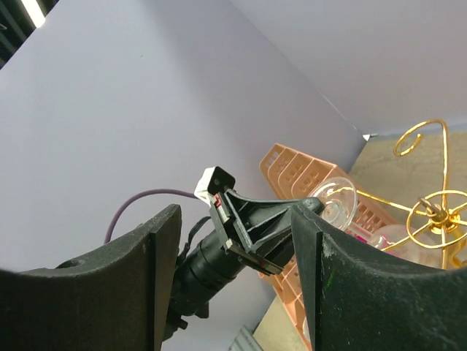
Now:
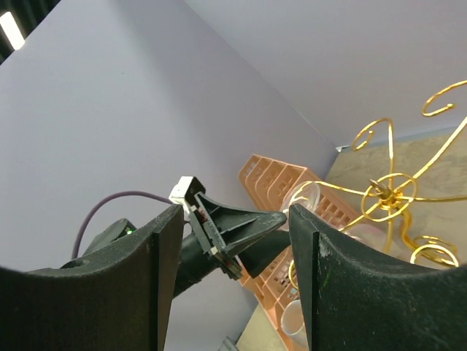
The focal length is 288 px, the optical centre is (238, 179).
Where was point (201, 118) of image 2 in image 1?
[221, 103]
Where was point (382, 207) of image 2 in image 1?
[433, 229]
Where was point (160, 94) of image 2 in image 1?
[180, 79]
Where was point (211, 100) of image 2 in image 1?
[232, 85]
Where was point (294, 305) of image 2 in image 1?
hidden
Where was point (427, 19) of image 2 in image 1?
out of view
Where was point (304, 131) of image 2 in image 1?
[330, 117]
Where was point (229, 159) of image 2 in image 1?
[250, 147]
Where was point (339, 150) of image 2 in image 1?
[367, 138]
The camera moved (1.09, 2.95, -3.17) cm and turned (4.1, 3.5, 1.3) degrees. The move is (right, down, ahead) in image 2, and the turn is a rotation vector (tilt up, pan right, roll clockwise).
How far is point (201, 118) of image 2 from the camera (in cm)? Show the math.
Match in image 1: (221, 103)
Lens distortion: small
Without the rotation = (221, 103) rotated by (-4.1, -3.5, -1.3) degrees = (202, 125)
Parallax in y = 125 − 118 = 7 px, too small to triangulate
Estimated depth ≈ 86.4 cm
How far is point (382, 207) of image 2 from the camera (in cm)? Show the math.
Match in image 1: (433, 229)
Lens distortion: small
Without the rotation = (433, 229) rotated by (-4.1, -3.5, -1.3) degrees = (412, 244)
Parallax in y = 244 − 207 = 37 px
Pixels from centre = 244 − 179 = 65 px
Depth = (focal length × move down − pixels from centre × move ahead) / parallax = (288 × 2.95 − 65 × (-3.17)) / 37 = (849.6 − (-206.05)) / 37 = 1055.65 / 37 = 28.5 cm
